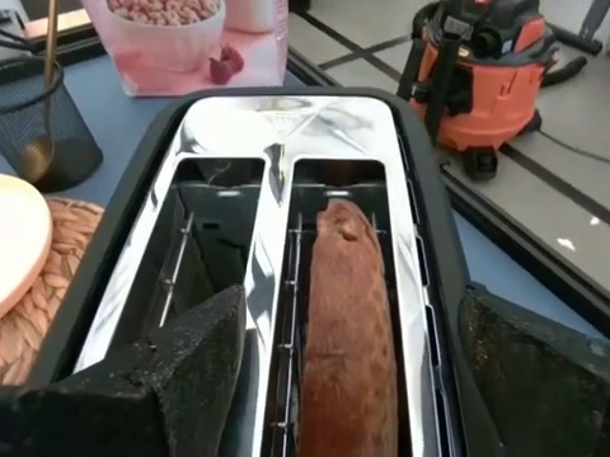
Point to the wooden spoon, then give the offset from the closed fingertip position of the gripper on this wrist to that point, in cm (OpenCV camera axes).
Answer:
(50,70), offset (-24.0, -16.1, 25.8)

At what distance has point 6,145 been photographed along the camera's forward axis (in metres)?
0.367

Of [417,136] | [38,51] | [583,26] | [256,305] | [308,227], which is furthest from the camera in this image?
[583,26]

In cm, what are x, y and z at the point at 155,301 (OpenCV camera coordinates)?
(-5.0, 2.4, 13.7)

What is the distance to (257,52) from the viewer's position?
456mm

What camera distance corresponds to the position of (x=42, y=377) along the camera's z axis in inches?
4.08

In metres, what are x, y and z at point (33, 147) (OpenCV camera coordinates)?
(-0.245, -0.073, 0.370)

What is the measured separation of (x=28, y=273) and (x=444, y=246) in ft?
1.016

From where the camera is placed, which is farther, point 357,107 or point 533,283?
point 533,283

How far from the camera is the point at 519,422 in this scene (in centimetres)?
7.8

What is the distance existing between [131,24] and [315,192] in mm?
400

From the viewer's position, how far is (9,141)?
0.362m

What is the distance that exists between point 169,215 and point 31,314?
228 millimetres

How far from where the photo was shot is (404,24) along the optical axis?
2.405m

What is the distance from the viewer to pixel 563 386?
66 mm

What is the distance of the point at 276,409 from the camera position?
0.329 ft

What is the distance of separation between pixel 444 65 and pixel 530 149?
62.8 centimetres

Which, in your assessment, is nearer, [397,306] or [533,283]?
[397,306]
